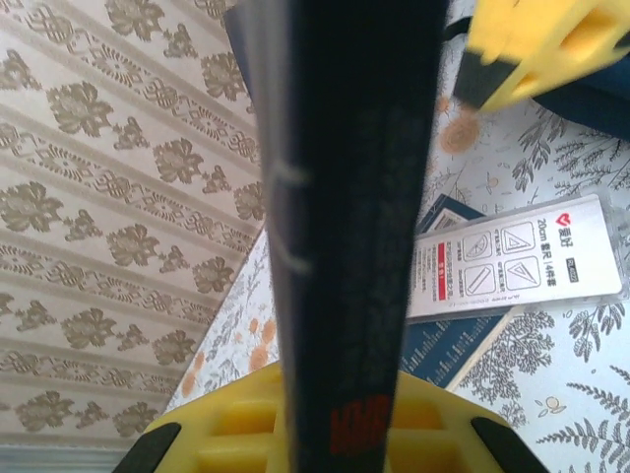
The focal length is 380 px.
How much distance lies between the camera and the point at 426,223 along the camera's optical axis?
390 mm

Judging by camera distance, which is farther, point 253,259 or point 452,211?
point 253,259

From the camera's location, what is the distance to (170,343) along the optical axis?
64.2cm

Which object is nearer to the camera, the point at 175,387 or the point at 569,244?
the point at 569,244

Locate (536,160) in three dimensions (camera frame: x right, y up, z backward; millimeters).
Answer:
(190, 67, -330)

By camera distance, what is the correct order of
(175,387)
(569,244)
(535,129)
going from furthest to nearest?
(175,387)
(535,129)
(569,244)

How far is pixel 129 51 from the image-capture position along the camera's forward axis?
0.490 m

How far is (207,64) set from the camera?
54.1 centimetres

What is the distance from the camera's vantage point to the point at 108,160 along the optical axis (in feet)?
1.691

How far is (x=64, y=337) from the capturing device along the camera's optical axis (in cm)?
55.4

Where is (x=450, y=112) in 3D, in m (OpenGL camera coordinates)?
(0.147, 0.138, -0.426)

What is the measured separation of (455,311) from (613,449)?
0.125m

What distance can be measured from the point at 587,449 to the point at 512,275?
4.66 inches

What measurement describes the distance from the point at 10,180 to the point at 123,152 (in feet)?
0.438

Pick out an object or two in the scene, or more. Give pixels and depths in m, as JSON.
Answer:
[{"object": "dark book", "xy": [345, 197], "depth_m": 0.036}, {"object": "white ruler card", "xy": [512, 258], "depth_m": 0.298}]

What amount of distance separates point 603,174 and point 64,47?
0.577m

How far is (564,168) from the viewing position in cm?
31.0

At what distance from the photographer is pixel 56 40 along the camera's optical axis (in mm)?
450
